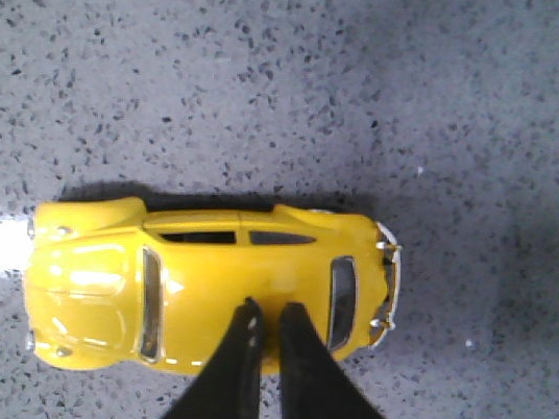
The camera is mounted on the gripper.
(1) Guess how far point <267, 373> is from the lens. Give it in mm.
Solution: 99 millimeters
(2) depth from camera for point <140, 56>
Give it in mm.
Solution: 151 millimeters
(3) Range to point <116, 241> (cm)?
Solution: 12.6 centimeters
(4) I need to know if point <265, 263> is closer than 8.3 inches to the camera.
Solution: yes
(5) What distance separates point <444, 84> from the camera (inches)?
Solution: 6.5 inches
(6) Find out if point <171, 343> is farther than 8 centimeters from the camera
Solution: yes
